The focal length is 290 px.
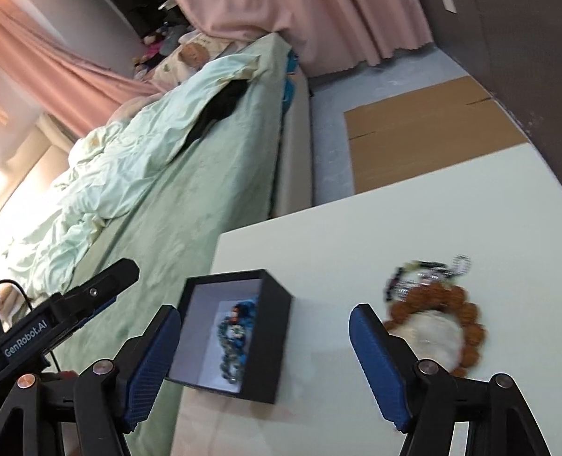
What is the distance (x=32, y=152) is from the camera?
161.1 cm

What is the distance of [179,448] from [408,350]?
28.9cm

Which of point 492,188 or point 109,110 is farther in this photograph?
point 109,110

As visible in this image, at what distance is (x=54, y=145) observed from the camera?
70.69 inches

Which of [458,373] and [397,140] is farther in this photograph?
[397,140]

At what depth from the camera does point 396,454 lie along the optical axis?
15.1 centimetres

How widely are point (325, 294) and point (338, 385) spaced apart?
92 millimetres

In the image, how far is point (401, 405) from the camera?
6.3 centimetres

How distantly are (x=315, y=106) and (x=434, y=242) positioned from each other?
4.594ft

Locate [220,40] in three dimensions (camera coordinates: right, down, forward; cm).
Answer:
(-32.9, -108.7, 137.6)

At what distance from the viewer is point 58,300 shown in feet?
0.364

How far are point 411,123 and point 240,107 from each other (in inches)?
27.20

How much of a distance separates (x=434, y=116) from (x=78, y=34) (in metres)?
2.371

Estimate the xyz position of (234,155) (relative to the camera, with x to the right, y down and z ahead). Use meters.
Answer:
(-0.098, -0.154, 0.588)

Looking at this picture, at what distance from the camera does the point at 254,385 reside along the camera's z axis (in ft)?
0.681

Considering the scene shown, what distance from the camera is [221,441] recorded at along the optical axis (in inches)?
8.65

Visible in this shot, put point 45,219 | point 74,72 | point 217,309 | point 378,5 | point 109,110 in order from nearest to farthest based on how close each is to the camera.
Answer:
point 217,309
point 45,219
point 378,5
point 74,72
point 109,110

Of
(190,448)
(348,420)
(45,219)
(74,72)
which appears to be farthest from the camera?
(74,72)

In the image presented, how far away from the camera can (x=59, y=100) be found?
5.115ft

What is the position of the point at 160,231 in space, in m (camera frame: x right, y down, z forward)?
(-0.239, 0.006, 0.536)

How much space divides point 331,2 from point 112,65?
163.1 cm

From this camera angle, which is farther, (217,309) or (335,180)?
(335,180)

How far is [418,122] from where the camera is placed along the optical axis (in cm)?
99.1
